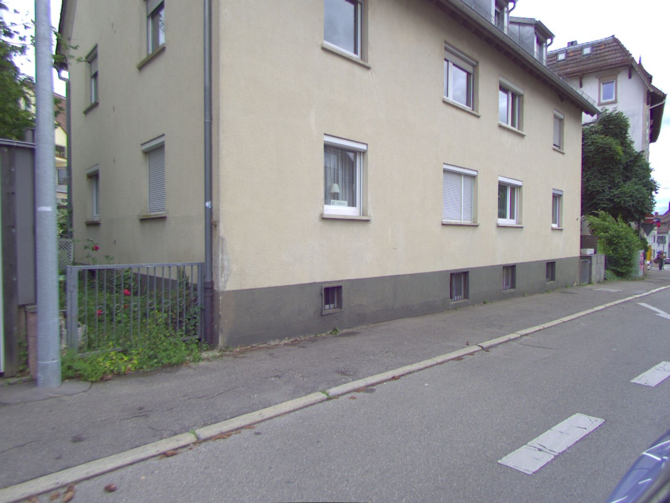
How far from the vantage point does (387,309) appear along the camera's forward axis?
28.3 feet

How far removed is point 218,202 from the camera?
5.89 m

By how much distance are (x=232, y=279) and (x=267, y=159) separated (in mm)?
1855

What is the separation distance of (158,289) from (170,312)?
46 centimetres

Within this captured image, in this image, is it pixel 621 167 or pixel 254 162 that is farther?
pixel 621 167

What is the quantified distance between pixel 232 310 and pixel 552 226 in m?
13.2

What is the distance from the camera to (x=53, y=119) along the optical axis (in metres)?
4.37

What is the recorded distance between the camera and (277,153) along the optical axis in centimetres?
653

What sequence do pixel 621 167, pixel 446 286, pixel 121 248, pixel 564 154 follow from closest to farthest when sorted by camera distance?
pixel 121 248
pixel 446 286
pixel 564 154
pixel 621 167

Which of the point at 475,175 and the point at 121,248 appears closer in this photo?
the point at 121,248

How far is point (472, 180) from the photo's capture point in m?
11.3

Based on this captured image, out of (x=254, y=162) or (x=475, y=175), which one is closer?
(x=254, y=162)

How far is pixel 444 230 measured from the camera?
33.2 feet

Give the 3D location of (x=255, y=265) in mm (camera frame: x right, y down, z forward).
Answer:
(-1227, 210, 6321)

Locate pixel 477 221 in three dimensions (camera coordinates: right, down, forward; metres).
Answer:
(3.79, -0.78, 11.18)

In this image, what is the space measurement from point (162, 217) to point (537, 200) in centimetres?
1215

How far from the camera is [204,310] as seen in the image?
19.9 feet

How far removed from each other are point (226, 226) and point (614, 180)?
82.0 ft

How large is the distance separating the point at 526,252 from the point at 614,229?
12.0m

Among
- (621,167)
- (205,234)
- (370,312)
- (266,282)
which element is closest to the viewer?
(205,234)

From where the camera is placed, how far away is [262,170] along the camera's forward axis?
21.0 feet

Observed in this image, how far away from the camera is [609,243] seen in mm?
22084

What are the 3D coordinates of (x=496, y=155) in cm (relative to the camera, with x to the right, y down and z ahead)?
(456, -262, 1194)
